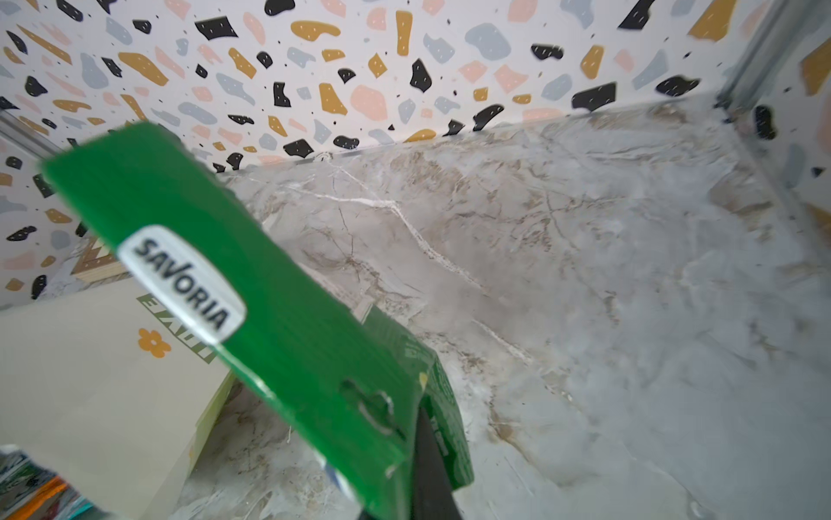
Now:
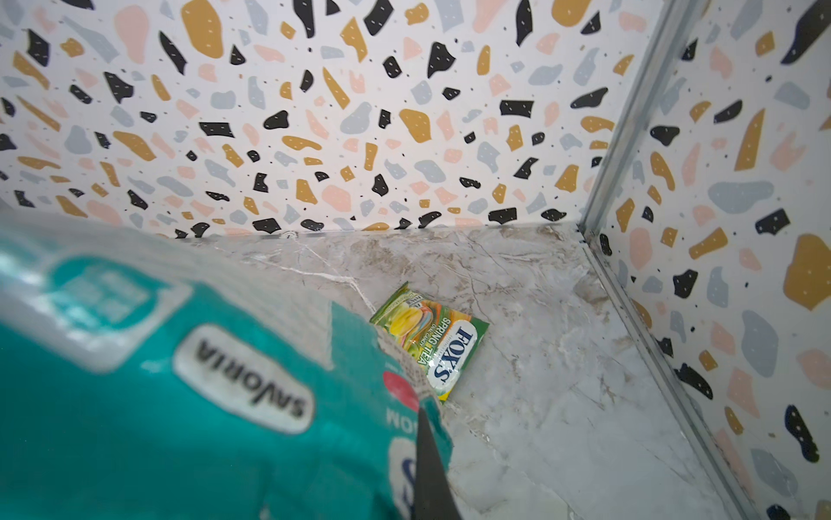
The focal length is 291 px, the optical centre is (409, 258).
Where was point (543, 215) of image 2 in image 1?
[659, 88]
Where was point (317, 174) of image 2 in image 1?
[341, 73]
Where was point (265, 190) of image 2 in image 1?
[287, 104]
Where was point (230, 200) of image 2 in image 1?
[254, 123]
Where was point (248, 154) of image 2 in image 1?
[258, 57]
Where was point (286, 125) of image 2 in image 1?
[291, 4]
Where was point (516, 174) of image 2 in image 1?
[622, 24]
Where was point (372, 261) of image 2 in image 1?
[415, 178]
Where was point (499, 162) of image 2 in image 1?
[595, 8]
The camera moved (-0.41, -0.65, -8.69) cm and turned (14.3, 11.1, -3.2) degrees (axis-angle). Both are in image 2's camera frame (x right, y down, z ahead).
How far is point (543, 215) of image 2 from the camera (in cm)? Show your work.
Match in image 1: (659, 88)
Lens distortion: small, but non-square pixels can throw off triangulation
Depth: about 58.9 cm
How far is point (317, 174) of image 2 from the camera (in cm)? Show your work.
Match in image 1: (341, 73)
Lens distortion: small, but non-square pixels can throw off triangulation
Depth: about 54.8 cm
